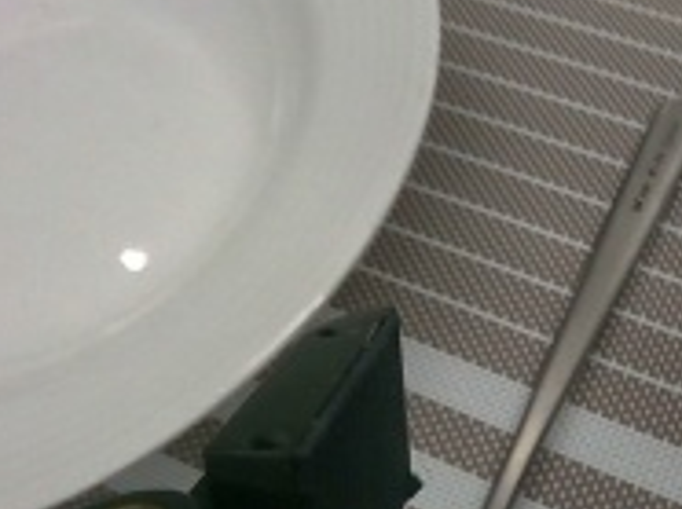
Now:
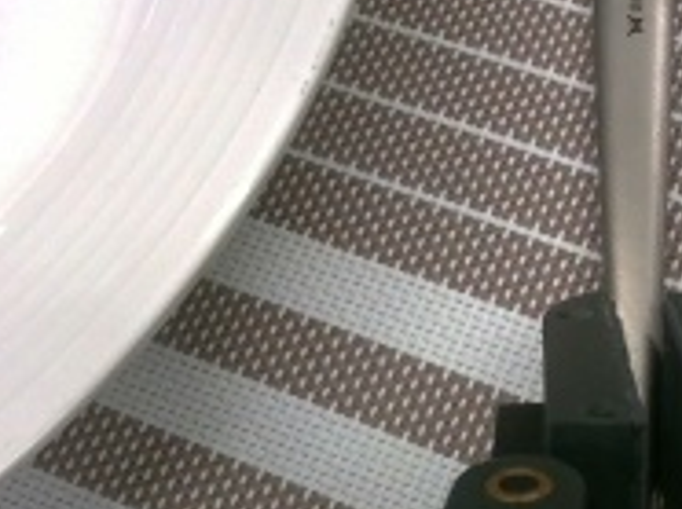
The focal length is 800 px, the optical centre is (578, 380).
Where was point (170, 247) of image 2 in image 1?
[291, 308]
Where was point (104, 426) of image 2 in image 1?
[214, 429]
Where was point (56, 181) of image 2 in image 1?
[219, 271]
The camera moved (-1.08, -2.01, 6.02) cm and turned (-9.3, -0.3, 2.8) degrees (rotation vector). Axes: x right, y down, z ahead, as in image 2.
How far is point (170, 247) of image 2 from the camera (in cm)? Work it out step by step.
Match in image 1: (291, 308)
Lens distortion: small
Without the rotation = (291, 308) rotated by (9.3, 0.3, -2.8) degrees = (282, 189)
Disparity in x = 282 - 170 = 112 px
Pixels from centre = 282 - 578 = -296 px
Depth = (focal length · move right - pixels from centre · move ahead) / disparity = (800 · (-1.08) - (-296) · 6.02) / 112 = (-864 - (-1781.92)) / 112 = 917.92 / 112 = 8.2 cm
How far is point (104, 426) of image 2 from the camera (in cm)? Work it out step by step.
Match in image 1: (214, 429)
Lens distortion: small
Without the rotation = (214, 429) rotated by (9.3, 0.3, -2.8) degrees = (218, 317)
Disparity in x = 218 - 104 = 114 px
Pixels from centre = 218 - 578 = -360 px
Depth = (focal length · move right - pixels from centre · move ahead) / disparity = (800 · (-1.08) - (-360) · 6.02) / 114 = (-864 - (-2167.2)) / 114 = 1303.2 / 114 = 11.4 cm
